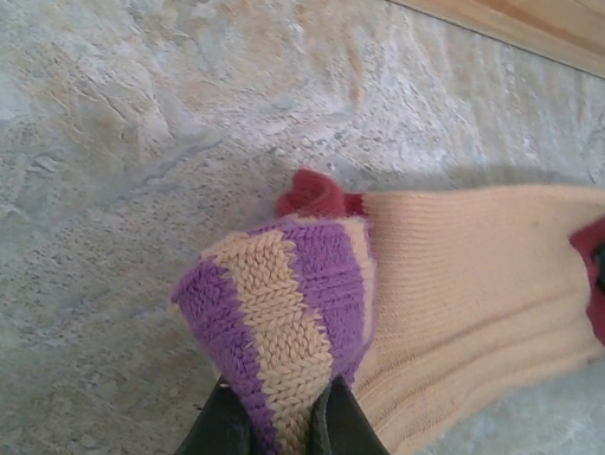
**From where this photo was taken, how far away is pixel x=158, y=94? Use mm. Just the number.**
132

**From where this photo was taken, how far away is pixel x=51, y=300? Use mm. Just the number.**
113

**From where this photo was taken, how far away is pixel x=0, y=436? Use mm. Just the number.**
105

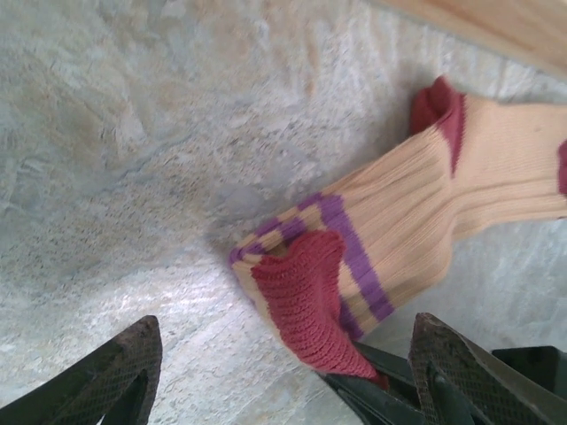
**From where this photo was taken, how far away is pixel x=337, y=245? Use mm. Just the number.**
137

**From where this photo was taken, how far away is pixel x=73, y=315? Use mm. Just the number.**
119

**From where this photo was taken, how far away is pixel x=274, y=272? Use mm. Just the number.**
121

